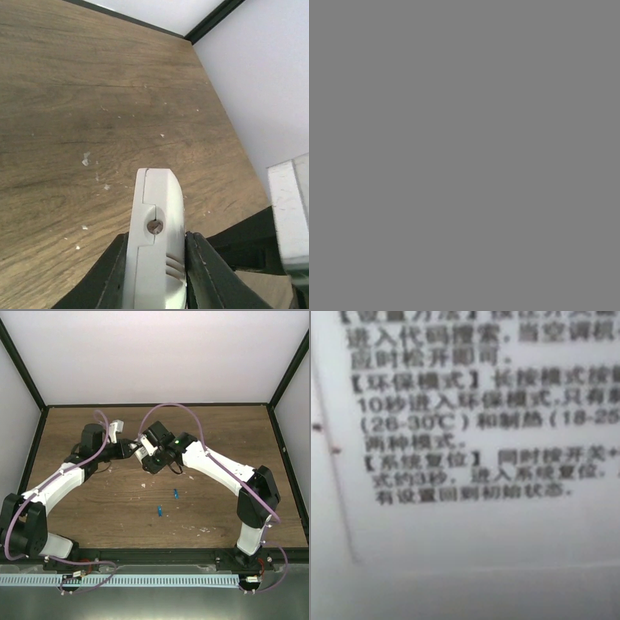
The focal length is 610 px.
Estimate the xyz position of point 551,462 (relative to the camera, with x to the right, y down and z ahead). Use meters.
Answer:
(0.009, 0.000, 0.061)

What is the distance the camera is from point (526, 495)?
64 mm

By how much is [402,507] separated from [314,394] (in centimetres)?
1.5

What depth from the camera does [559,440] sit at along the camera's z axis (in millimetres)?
60

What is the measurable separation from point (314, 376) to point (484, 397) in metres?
0.015

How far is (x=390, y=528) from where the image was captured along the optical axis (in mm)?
66

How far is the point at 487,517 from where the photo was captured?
0.215 ft

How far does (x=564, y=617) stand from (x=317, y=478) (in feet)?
0.113

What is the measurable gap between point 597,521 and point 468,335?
0.086 ft

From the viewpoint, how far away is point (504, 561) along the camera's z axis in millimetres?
69

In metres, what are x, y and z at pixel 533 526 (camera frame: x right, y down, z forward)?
(0.007, 0.007, 0.066)

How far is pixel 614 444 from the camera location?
2.38 inches

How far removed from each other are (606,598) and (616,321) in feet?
0.117

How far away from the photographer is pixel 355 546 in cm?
6.8

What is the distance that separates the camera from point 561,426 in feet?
0.193

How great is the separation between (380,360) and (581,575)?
0.035 meters

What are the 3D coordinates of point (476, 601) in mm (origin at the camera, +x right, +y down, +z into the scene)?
(1, 16, 73)

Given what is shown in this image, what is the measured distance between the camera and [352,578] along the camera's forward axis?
7.1 cm
